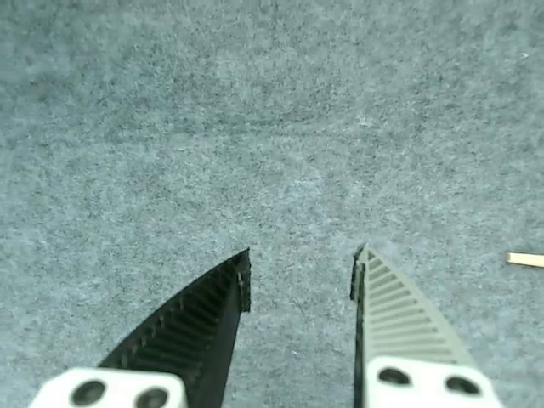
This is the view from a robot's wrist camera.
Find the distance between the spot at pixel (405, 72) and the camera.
It's roughly 164 millimetres from the lens.
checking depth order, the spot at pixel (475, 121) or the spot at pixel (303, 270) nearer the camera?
The nearer one is the spot at pixel (475, 121).
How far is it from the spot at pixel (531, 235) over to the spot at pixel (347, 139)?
~95 millimetres
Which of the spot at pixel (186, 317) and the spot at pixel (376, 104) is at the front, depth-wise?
The closer one is the spot at pixel (186, 317).
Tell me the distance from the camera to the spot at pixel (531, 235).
Roughly 177 millimetres from the viewpoint.
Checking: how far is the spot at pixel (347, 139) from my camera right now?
It's roughly 174 millimetres from the lens.
